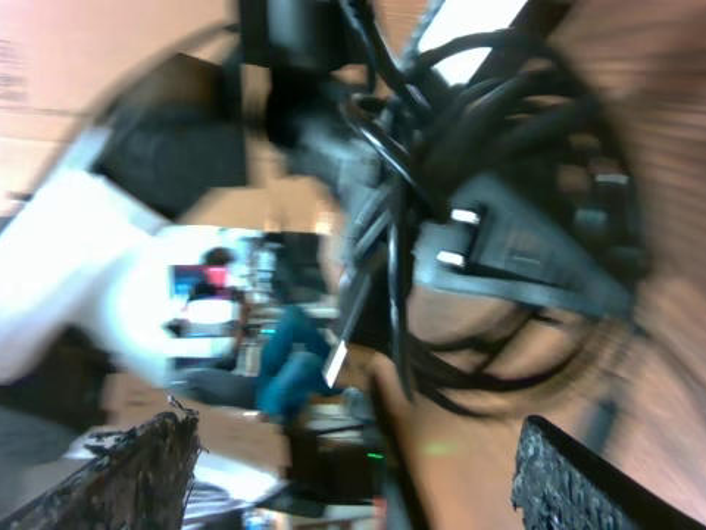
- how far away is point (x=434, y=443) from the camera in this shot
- approximately 478 millimeters
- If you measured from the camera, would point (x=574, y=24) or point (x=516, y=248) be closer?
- point (x=516, y=248)
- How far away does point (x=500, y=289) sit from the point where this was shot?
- approximately 195 millimeters
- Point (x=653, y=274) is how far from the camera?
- approximately 240 millimeters
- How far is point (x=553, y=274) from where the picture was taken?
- approximately 181 millimeters
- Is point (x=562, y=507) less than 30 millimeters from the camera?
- nope
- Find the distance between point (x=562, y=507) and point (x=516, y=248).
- approximately 122 millimeters
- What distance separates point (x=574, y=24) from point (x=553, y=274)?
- approximately 209 millimeters
